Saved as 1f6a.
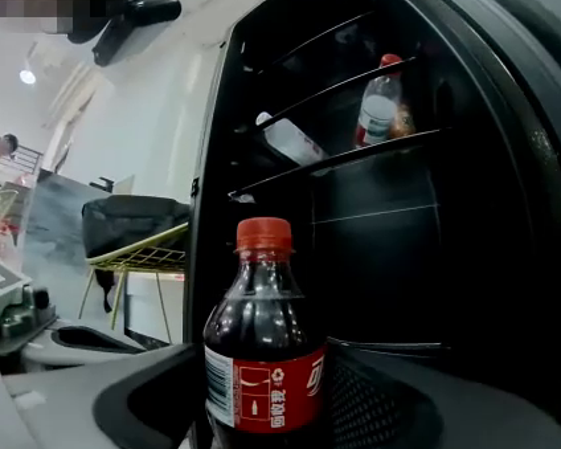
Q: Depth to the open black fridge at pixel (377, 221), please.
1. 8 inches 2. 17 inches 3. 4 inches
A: 2. 17 inches
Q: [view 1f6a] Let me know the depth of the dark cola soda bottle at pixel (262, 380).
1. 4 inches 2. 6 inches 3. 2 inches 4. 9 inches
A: 3. 2 inches
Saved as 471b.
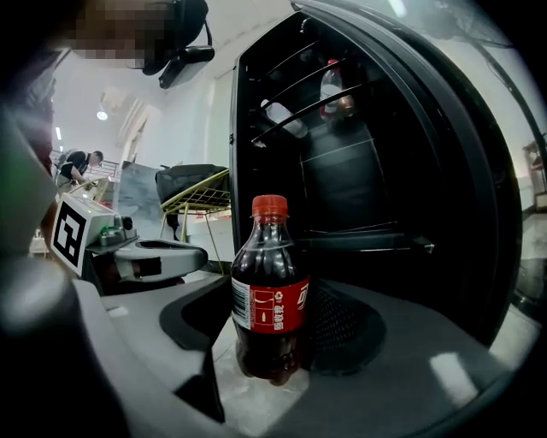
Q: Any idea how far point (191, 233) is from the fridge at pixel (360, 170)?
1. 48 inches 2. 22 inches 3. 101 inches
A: 1. 48 inches
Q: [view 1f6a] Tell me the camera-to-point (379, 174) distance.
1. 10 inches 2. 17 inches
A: 2. 17 inches
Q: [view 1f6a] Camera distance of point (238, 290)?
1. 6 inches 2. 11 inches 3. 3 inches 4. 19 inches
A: 3. 3 inches
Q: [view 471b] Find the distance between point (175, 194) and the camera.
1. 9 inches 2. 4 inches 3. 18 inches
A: 3. 18 inches
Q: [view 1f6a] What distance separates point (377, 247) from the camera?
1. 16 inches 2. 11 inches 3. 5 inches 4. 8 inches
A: 1. 16 inches
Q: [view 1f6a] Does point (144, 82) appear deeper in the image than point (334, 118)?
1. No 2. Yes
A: 2. Yes
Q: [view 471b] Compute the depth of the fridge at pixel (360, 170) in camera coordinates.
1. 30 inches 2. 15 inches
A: 2. 15 inches
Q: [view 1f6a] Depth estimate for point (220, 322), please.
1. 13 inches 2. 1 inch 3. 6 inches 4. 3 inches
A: 4. 3 inches
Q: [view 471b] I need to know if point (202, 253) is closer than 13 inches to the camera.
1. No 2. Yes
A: 2. Yes
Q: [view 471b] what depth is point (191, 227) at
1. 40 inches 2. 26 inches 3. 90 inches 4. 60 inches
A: 1. 40 inches
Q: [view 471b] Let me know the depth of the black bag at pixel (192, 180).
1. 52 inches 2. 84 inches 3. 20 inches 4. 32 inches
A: 3. 20 inches
